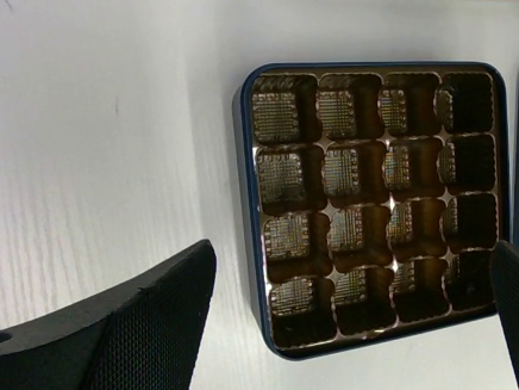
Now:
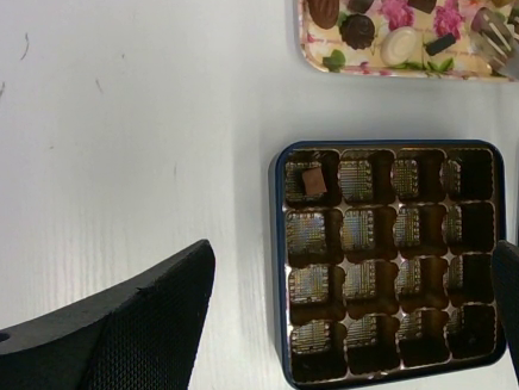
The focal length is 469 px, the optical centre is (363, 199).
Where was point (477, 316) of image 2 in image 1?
[474, 263]
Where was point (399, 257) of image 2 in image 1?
[390, 199]
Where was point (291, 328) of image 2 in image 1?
[269, 287]
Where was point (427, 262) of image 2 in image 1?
[420, 206]
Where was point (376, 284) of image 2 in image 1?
[364, 233]
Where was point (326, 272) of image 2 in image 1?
[306, 222]
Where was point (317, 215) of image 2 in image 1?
[292, 156]
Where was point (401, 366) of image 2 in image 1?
[397, 323]
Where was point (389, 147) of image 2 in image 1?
[376, 70]
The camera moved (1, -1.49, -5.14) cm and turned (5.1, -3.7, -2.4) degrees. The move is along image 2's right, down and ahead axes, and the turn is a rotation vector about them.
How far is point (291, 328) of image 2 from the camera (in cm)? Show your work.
Same point in image 1: (269, 287)
Lens distortion: small
Corrected for the turn = (269, 287) rotated by (-5.1, 3.7, 2.4) degrees = (294, 326)
Parallax in x = 294 - 291 = 3 px, too small to triangulate
Depth: about 33.5 cm
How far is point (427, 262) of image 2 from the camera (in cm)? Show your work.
Same point in image 1: (420, 206)
Lens distortion: small
Corrected for the turn = (420, 206) rotated by (-5.1, 3.7, 2.4) degrees = (450, 251)
Parallax in x = 450 - 427 = 23 px
Pixels from centre = 450 - 363 = 87 px
Depth = (focal length * move right - pixels from centre * move ahead) / parallax = (469 * 1 - 87 * (-5.14)) / 23 = (469 - (-447.18)) / 23 = 916.18 / 23 = 39.8 cm
